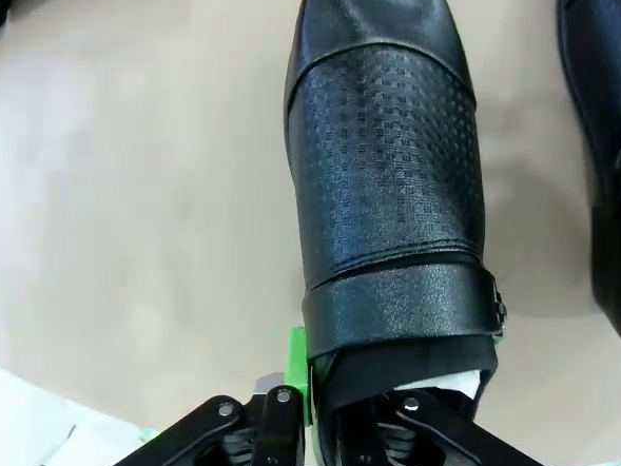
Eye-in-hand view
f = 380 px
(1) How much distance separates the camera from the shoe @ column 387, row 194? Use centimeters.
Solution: Approximately 11.4 centimeters.
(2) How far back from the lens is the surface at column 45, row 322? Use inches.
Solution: Approximately 12.4 inches.
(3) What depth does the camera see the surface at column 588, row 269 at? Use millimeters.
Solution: Approximately 193 millimeters.
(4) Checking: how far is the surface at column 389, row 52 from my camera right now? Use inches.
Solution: Approximately 4.7 inches.
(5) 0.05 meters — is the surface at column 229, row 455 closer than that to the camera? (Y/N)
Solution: N.
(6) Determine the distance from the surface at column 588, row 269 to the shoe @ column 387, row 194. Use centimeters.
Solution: Approximately 17.3 centimeters.
